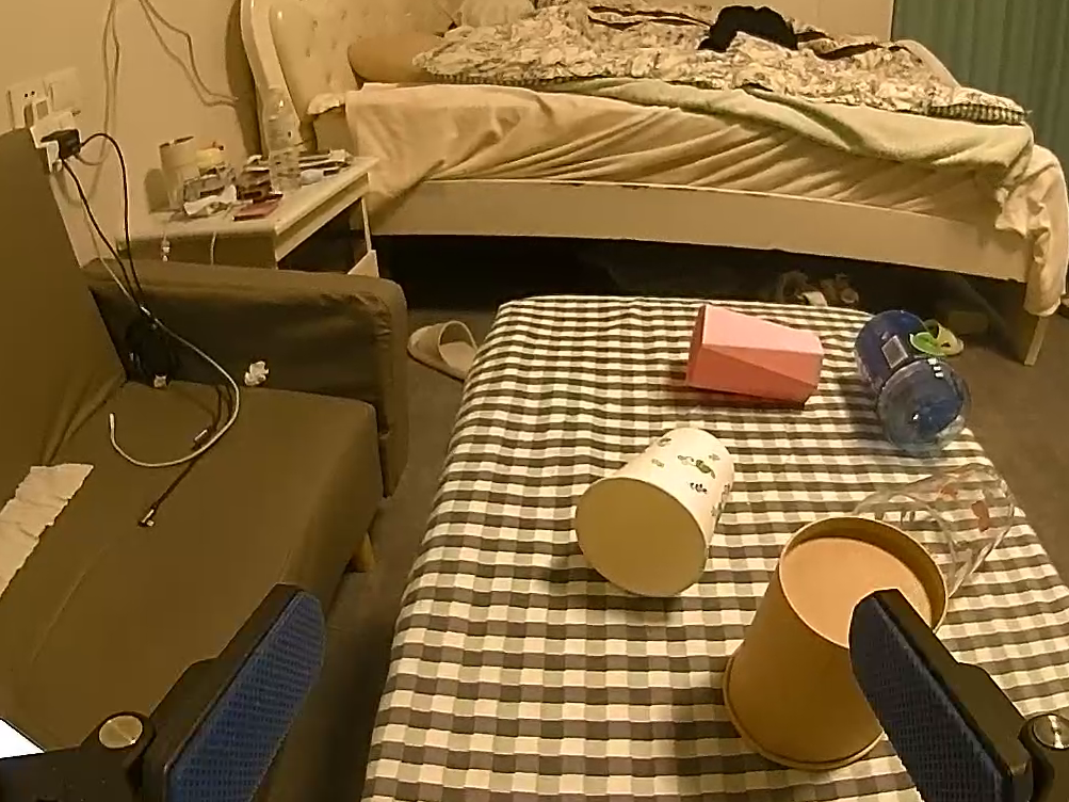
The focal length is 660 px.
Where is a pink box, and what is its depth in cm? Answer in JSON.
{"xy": [752, 367], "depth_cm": 46.2}
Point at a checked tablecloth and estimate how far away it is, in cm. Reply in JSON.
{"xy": [610, 798], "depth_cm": 24.2}
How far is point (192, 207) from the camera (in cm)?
100.7
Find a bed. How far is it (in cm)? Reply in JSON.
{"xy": [694, 135], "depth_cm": 137.2}
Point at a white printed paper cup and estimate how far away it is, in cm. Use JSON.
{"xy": [657, 519], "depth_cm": 31.1}
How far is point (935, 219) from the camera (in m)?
1.386
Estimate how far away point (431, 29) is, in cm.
208.4
